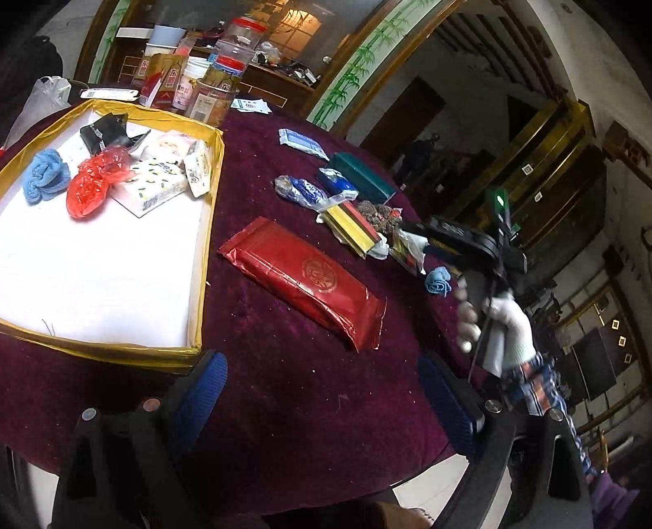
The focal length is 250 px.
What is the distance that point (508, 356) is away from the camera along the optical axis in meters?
0.214

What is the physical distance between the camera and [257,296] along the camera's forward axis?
211 mm

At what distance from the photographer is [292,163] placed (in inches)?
17.63

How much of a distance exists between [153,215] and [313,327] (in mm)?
185

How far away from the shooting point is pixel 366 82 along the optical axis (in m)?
1.191

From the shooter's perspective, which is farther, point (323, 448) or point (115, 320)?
point (323, 448)

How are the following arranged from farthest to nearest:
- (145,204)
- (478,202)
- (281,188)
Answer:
(478,202) > (281,188) > (145,204)

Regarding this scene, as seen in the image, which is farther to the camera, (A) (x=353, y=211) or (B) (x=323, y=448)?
(A) (x=353, y=211)

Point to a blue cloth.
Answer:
[42,178]

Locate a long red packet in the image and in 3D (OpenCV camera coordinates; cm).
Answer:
(303, 281), at (-2.0, 1.5, 22.3)

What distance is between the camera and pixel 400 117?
4.063 meters

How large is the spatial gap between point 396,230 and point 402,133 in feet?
15.409

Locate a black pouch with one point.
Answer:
(104, 132)

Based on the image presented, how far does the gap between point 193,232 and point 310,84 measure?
49.20 inches

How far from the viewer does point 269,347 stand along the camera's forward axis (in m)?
0.185

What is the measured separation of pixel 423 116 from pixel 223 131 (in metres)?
4.790

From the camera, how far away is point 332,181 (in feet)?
1.448

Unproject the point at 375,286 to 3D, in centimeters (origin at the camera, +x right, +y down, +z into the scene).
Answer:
(6.6, 2.9, 32.8)

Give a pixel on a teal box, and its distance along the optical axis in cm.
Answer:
[359,178], 48.3 cm

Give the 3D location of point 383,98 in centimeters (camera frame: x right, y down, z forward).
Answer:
(104.6, -305.5, 381.6)

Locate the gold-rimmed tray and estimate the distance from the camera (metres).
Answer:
(204, 227), 0.189 metres

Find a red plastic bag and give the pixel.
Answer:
[90, 186]

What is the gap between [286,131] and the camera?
0.531 meters
